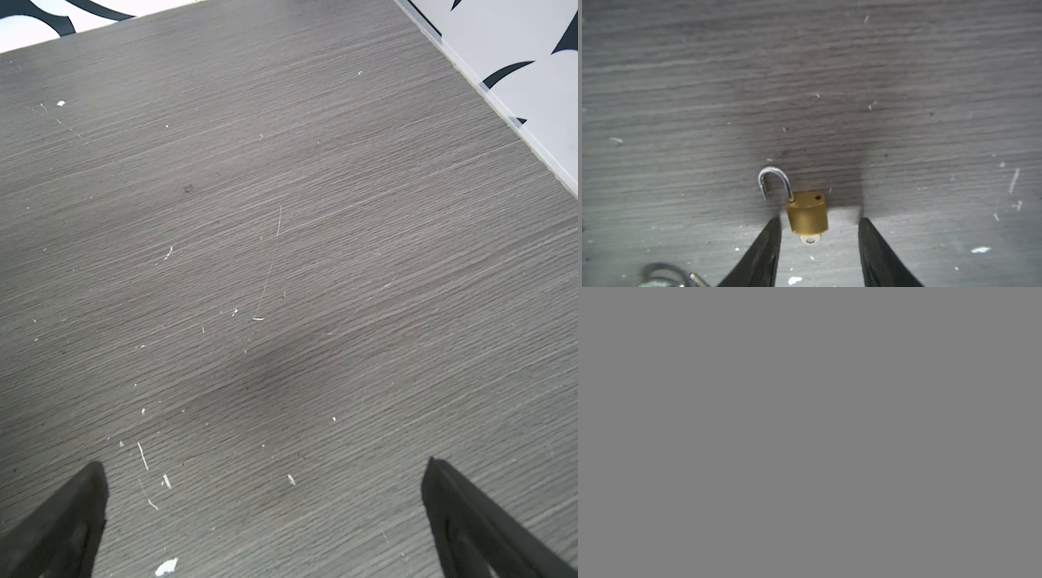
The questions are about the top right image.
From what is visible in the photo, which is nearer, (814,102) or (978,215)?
(814,102)

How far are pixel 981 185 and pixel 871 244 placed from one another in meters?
0.08

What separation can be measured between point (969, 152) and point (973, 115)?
0.065 ft

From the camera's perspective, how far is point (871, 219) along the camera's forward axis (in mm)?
100

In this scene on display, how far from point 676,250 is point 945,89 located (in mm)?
174

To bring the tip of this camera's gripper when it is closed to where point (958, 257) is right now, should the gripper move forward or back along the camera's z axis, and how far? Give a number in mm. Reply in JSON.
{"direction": "forward", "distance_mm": 24}

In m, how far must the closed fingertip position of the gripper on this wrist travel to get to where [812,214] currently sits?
0.02

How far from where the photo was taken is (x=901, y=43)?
0.06 metres

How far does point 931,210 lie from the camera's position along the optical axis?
9.9cm

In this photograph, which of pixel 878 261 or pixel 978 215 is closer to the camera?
pixel 878 261

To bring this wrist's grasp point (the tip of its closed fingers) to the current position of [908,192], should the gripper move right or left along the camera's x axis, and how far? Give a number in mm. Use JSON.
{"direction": "right", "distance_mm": 53}

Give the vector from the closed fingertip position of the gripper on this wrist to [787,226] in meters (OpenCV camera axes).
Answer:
(-0.018, 0.001, 0.005)

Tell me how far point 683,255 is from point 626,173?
61 mm

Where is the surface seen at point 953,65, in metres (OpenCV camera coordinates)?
(0.057, -0.028, 0.068)

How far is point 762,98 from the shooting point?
6.9cm

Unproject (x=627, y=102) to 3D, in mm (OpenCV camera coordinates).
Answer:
(-80, -14, 68)

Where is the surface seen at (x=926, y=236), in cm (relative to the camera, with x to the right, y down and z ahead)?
(7.2, 6.3, 10.8)

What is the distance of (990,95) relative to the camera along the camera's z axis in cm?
7.3

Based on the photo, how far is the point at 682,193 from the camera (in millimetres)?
86

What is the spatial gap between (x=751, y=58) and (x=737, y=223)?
0.286ft

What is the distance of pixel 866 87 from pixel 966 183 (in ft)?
0.27

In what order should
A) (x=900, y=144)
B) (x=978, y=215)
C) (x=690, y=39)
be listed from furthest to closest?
(x=978, y=215) > (x=900, y=144) > (x=690, y=39)

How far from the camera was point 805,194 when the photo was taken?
8.8 cm

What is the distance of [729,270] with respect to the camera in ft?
0.37

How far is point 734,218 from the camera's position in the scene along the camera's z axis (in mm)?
94

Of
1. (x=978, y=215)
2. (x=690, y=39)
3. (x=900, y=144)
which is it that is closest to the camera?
(x=690, y=39)

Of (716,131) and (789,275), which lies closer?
(716,131)
